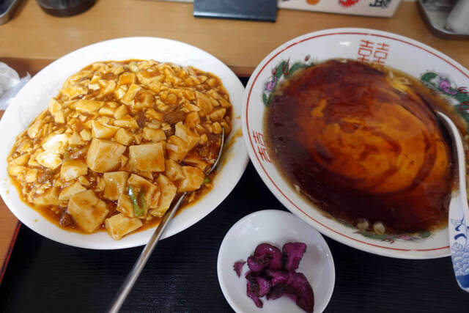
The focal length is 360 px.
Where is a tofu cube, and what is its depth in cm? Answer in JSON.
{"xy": [164, 196], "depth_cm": 29.6}
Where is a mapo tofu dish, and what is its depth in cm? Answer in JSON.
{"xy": [122, 146], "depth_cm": 30.5}
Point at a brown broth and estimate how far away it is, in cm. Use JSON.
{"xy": [363, 145], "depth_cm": 30.9}
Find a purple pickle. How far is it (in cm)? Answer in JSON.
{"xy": [293, 255], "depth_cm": 29.0}
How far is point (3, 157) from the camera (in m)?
0.324
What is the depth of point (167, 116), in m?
0.333
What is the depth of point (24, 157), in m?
0.316
